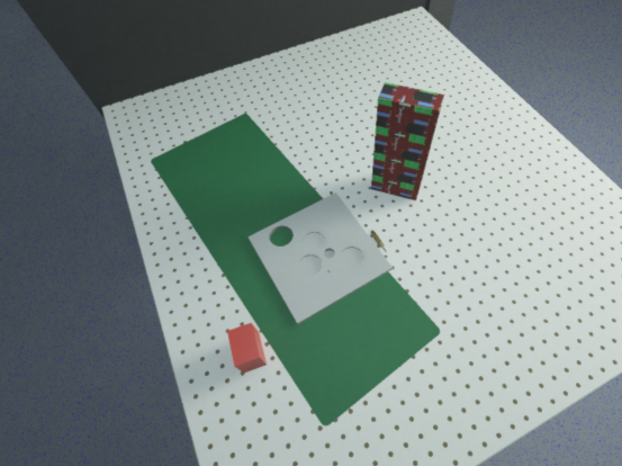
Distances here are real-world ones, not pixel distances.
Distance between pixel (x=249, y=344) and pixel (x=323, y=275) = 0.176 metres
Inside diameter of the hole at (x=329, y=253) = 0.021 metres
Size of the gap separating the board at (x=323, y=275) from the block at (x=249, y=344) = 0.061 metres
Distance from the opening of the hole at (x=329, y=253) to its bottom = 0.007 metres
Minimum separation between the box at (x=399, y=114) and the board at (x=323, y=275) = 0.067 metres
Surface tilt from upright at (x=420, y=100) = 88°
